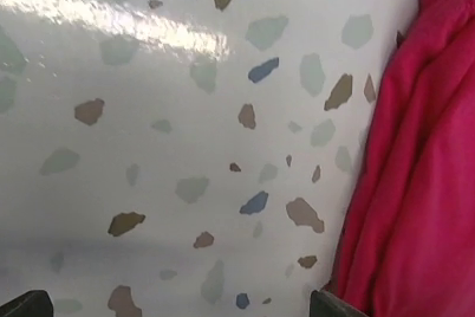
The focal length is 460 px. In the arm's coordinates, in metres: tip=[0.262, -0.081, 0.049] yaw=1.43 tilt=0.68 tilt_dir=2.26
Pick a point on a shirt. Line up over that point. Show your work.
Shirt: at (463, 170)
Where the gripper would land: (129, 250)
Gap right in the picture: about 0.169 m
Gap up in the picture: about 0.019 m
Picture right, in the arm's axes = (cos(yaw), sin(yaw)) = (cos(1.43), sin(1.43)) = (0.140, 0.990)
Picture up, in the arm's axes = (-sin(yaw), cos(yaw)) = (-0.990, 0.140)
Move = gap right * picture right + gap up * picture up = 0.169 * (0.140, 0.990) + 0.019 * (-0.990, 0.140) = (0.005, 0.170) m
Goal = tip + move = (0.262, -0.081) + (0.005, 0.170) = (0.267, 0.089) m
Length of the move = sqrt(0.005^2 + 0.170^2) = 0.170 m
Lined up before the move (within 0.02 m)? 0.170 >= 0.02, so no
